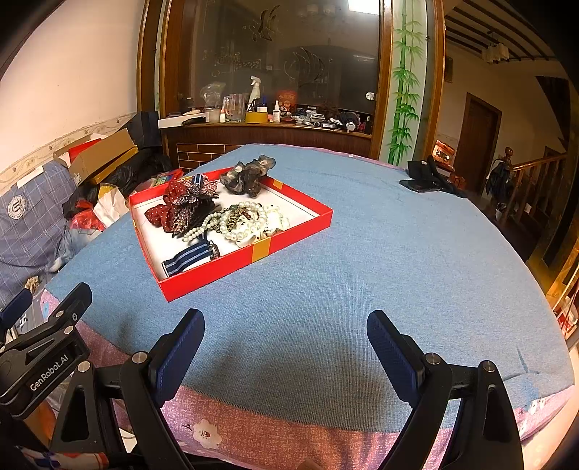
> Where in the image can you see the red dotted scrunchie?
column 161, row 213
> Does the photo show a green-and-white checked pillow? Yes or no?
no
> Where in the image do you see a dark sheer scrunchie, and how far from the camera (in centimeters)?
column 250, row 175, 37 centimeters
